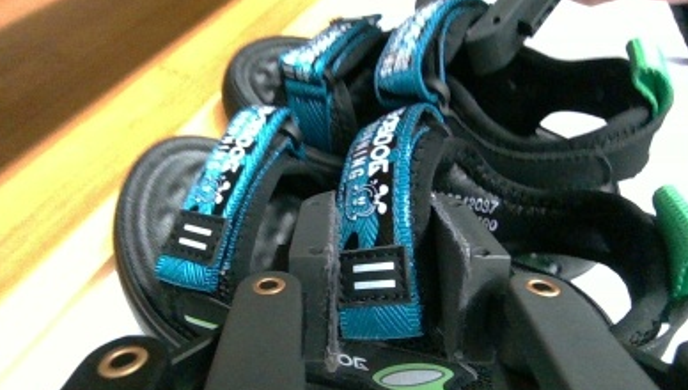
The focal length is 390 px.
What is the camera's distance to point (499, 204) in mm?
116

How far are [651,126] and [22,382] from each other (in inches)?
9.34

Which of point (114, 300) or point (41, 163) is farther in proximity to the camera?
point (41, 163)

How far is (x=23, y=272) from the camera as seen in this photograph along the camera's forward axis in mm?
151

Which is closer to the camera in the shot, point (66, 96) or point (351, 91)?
point (351, 91)

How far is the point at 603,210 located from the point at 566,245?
16 mm

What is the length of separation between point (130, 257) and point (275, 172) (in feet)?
0.19

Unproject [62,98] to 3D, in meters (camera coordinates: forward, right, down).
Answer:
(0.206, -0.150, -0.051)

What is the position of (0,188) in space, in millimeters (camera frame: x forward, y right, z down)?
(172, -153, -3)

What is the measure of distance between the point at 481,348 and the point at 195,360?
53mm

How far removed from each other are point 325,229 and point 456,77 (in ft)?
0.30

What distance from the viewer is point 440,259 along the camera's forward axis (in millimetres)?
86

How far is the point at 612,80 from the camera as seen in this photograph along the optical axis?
146 mm

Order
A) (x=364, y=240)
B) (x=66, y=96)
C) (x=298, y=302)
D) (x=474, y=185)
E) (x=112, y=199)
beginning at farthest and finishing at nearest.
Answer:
(x=66, y=96) > (x=112, y=199) > (x=474, y=185) > (x=364, y=240) > (x=298, y=302)

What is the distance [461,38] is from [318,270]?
0.11 metres

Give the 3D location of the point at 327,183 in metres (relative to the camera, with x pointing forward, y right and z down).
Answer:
(0.135, -0.006, -0.004)

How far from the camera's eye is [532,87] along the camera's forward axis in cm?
16.0

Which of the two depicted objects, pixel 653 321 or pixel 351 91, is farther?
pixel 351 91

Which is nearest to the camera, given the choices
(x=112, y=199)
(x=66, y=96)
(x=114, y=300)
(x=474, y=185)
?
(x=474, y=185)

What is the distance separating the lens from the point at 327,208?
0.09 m

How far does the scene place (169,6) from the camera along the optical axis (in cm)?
26.1

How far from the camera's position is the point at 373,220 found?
0.294 feet

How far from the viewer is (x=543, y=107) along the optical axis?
16.2 centimetres
